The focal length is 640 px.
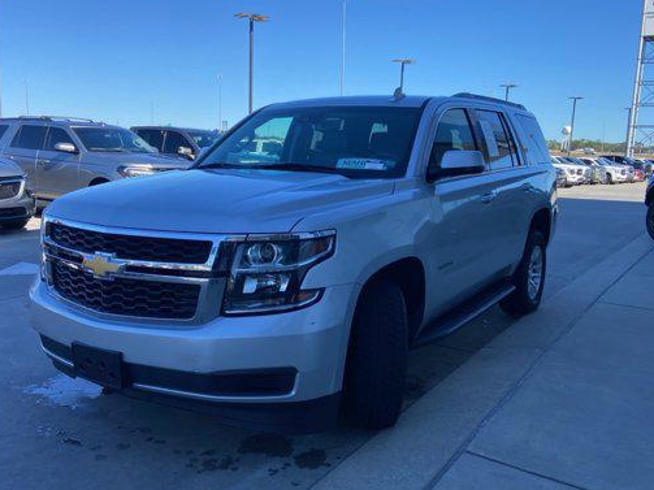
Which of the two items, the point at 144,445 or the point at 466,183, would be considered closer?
the point at 144,445

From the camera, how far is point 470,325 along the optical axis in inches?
223

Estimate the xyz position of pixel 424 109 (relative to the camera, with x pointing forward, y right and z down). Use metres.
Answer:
(4.15, 0.64, -0.88)

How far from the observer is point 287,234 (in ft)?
9.07

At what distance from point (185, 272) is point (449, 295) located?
6.41ft

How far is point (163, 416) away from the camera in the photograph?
145 inches

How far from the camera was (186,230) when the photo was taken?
109 inches

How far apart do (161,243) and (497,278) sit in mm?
3179

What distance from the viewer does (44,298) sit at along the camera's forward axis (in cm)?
336

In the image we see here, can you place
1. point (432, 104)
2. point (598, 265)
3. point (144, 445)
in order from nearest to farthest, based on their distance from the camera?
point (144, 445), point (432, 104), point (598, 265)

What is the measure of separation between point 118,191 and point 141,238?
57 centimetres

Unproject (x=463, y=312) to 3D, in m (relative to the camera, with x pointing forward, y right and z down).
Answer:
(4.37, 0.94, 0.47)

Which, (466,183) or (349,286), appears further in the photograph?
(466,183)

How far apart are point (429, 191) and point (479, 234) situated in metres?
0.86

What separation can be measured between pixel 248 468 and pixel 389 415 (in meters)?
0.78

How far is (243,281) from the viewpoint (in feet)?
9.03

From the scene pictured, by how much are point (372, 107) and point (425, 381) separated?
189 centimetres

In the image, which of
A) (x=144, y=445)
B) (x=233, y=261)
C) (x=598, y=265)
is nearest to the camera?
(x=233, y=261)

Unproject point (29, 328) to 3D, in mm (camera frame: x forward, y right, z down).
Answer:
(5233, -2457, 687)

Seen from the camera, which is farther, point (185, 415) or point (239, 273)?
point (185, 415)

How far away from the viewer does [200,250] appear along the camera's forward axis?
2746 millimetres

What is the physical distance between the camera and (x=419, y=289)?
12.1ft

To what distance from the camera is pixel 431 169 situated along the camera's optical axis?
3.86 m
